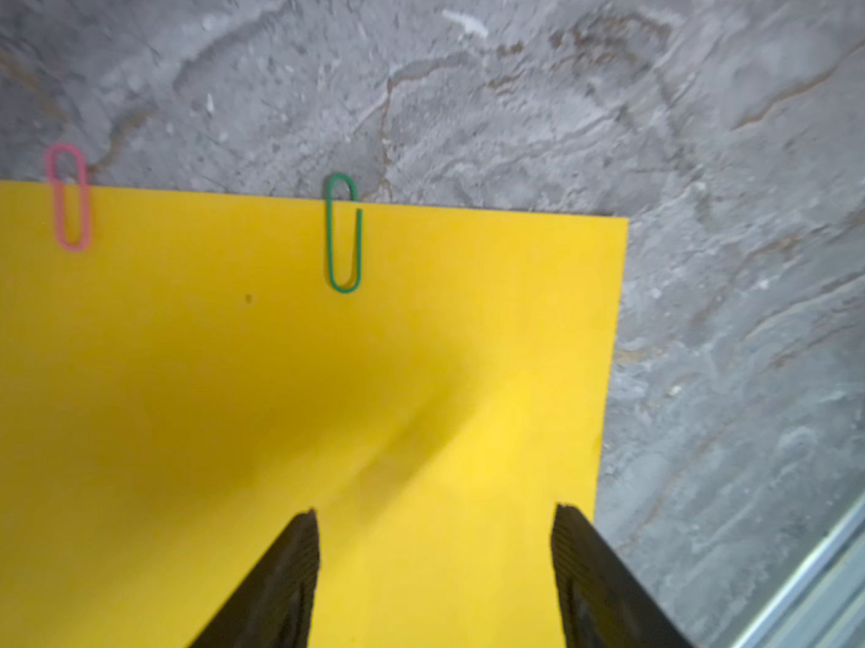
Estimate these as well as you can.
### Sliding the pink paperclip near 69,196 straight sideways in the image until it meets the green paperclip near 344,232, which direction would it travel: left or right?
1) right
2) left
1

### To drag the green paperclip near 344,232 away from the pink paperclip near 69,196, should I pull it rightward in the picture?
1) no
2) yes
2

